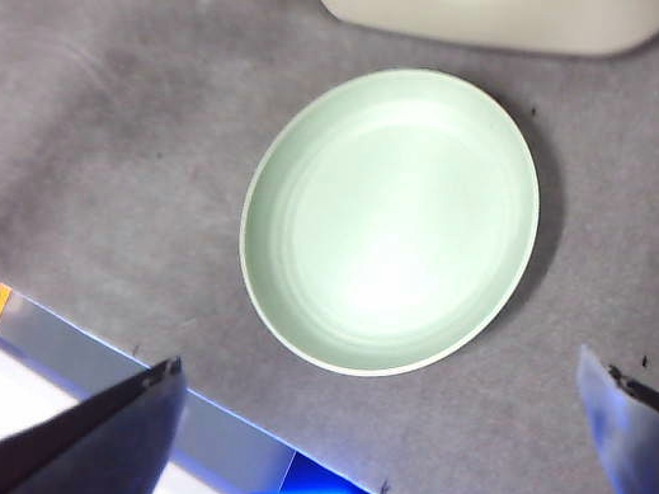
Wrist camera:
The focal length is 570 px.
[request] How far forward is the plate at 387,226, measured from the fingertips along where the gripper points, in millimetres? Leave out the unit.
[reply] 245
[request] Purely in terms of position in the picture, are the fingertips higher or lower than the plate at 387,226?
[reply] lower
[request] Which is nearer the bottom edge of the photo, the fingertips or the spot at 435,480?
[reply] the spot at 435,480
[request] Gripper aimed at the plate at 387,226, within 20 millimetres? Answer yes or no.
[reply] no
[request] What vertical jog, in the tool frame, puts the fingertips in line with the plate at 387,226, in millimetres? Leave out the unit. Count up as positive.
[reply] -42
